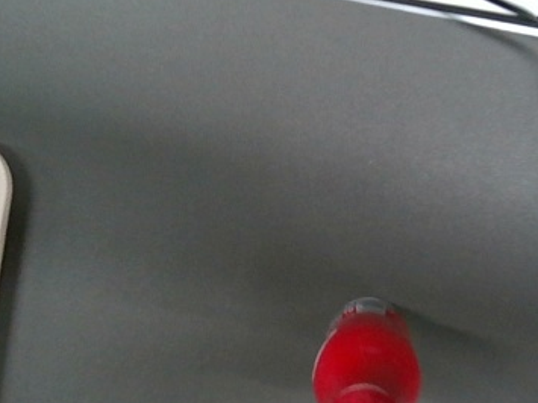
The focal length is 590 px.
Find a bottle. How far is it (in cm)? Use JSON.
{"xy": [365, 370], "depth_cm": 24.0}
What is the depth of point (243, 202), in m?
0.39
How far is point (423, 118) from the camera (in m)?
0.38
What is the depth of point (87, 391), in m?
0.40
